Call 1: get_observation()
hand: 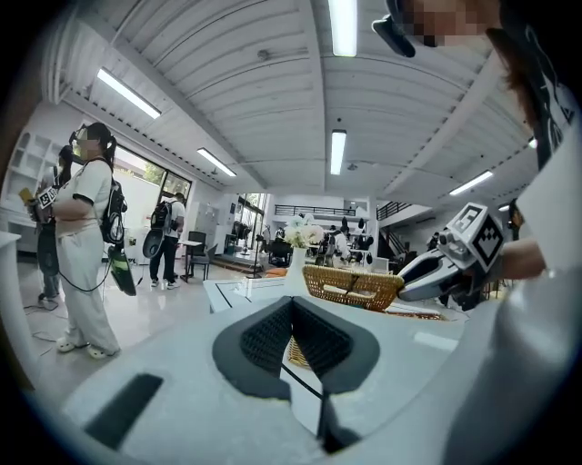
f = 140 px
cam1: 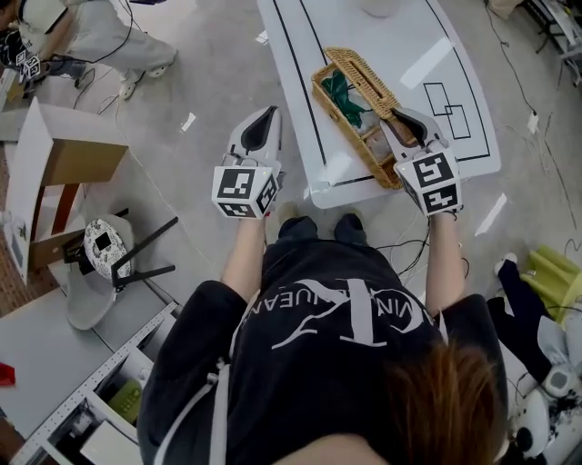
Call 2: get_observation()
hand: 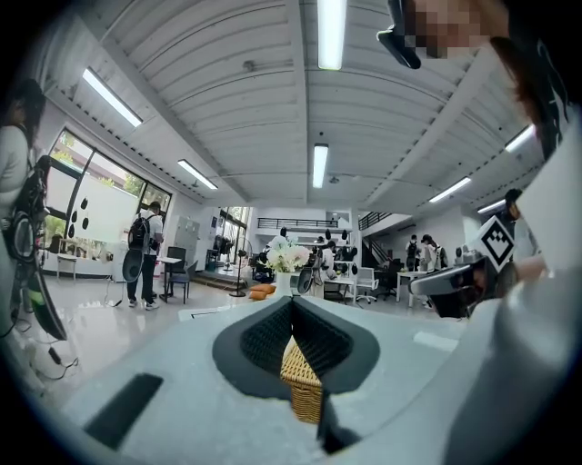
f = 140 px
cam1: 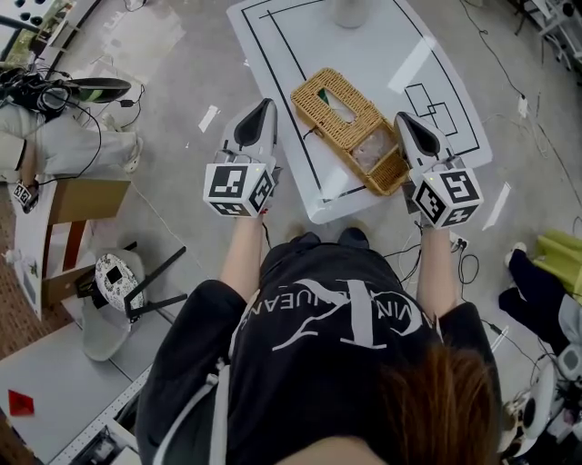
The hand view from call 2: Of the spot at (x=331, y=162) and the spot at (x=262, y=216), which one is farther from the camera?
spot at (x=262, y=216)
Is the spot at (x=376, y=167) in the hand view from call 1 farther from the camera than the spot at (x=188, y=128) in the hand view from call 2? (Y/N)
Y.
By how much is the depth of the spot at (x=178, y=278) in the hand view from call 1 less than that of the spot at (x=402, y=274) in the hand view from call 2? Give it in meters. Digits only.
0.49
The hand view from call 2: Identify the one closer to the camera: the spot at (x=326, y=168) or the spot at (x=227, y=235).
spot at (x=326, y=168)
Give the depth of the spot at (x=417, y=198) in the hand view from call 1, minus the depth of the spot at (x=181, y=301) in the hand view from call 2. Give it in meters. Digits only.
1.43
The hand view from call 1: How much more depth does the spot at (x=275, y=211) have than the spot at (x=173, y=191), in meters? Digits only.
1.96
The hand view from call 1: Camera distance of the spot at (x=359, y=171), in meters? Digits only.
3.01
